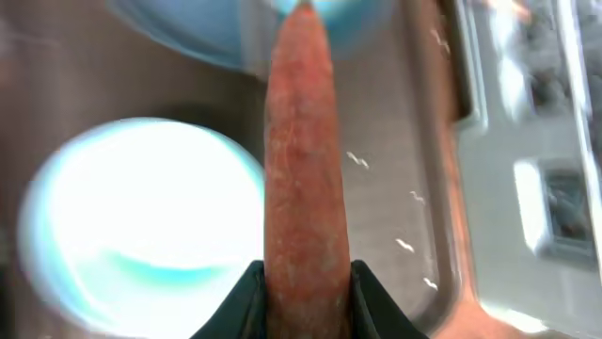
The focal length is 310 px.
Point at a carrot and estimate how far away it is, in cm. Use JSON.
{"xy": [308, 265], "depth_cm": 7.7}
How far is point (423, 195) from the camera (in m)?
0.258
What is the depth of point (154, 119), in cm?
21.7
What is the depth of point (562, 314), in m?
0.202
